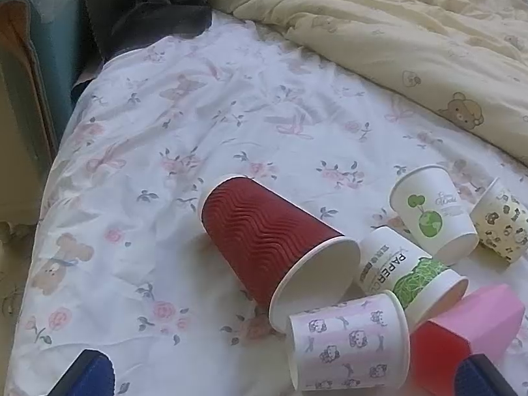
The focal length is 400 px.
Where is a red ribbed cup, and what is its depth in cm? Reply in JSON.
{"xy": [293, 261], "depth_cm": 25.8}
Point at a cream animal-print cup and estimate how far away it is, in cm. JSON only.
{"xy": [502, 220], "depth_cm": 35.2}
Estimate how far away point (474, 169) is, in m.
0.461
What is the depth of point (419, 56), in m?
0.544
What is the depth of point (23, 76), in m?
0.390
